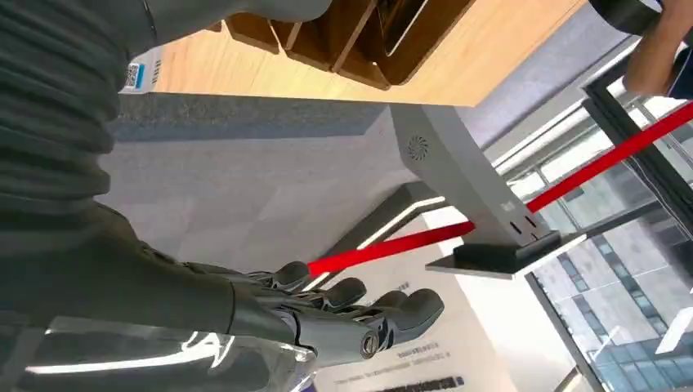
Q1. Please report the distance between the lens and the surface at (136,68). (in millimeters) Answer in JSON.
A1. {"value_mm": 234}

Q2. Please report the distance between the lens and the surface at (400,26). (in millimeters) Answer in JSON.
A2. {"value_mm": 131}

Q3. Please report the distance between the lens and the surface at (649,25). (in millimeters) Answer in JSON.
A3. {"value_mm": 674}

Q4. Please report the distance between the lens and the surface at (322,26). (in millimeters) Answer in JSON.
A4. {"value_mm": 174}

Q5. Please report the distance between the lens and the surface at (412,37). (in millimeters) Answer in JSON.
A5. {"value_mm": 168}

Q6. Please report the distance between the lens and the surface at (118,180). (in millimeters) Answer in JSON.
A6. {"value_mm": 1630}

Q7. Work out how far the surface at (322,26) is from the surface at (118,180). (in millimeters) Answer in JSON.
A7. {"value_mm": 1794}

